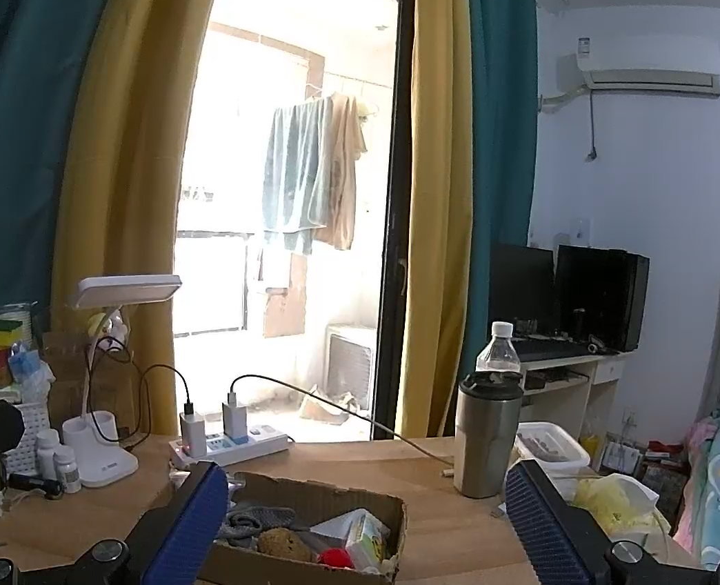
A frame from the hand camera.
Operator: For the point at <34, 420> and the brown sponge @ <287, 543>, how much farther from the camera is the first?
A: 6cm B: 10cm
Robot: B
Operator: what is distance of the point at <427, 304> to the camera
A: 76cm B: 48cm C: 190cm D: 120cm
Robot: D
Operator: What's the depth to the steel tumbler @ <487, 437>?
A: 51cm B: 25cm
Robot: A
